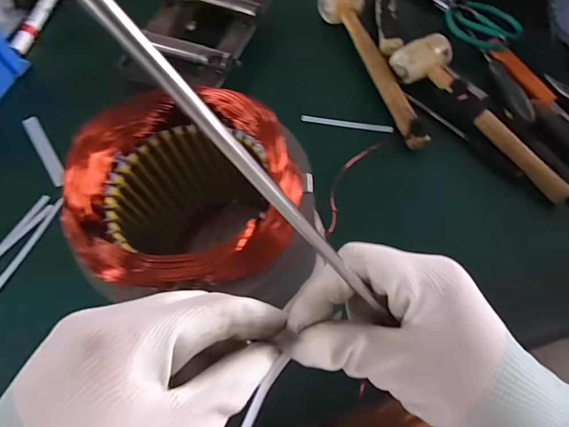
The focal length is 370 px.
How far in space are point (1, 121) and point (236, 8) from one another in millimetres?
332

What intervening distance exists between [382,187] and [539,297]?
22.8 centimetres

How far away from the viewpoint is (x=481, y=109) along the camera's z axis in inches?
16.14

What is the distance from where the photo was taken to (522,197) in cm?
40.1

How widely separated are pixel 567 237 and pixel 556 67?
11.25 inches

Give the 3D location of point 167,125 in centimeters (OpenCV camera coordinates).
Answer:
(-8.1, -6.3, 27.7)

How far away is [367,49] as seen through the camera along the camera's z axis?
0.47 m

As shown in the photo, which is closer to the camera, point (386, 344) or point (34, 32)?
point (386, 344)

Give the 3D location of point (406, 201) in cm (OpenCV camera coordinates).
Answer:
(15.8, -1.6, 45.9)

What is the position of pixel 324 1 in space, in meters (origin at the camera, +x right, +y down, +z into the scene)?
(0.058, -0.290, 0.502)

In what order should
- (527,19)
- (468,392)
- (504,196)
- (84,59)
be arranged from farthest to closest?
(84,59) → (527,19) → (504,196) → (468,392)

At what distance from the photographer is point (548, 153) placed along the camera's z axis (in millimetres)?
408

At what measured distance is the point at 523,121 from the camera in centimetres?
41.5

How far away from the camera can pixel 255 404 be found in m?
0.17

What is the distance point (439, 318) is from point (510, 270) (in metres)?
0.33

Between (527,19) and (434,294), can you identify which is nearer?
(434,294)

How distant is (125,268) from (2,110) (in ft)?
1.42

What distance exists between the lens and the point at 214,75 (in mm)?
462

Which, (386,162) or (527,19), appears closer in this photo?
(386,162)

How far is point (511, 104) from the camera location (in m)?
0.43

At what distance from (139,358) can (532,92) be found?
1.675 ft

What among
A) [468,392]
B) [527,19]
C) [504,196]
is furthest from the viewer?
[527,19]

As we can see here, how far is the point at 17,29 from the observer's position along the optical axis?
545mm
